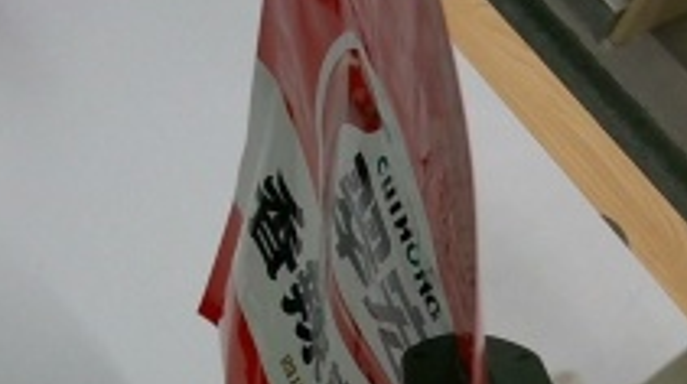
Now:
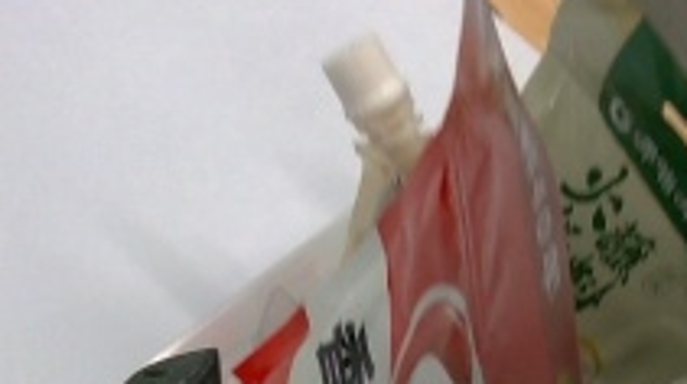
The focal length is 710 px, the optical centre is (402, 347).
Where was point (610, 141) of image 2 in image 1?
out of view
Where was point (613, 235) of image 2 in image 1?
out of view
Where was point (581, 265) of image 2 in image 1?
out of view
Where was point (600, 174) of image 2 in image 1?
out of view
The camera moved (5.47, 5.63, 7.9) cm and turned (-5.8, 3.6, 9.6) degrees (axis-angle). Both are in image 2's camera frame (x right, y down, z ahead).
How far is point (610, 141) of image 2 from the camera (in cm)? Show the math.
In image 1: out of view, so can't triangulate
Depth ~ 25.0 cm
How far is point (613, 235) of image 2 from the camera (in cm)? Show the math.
In image 1: out of view, so can't triangulate
Depth ~ 26.2 cm
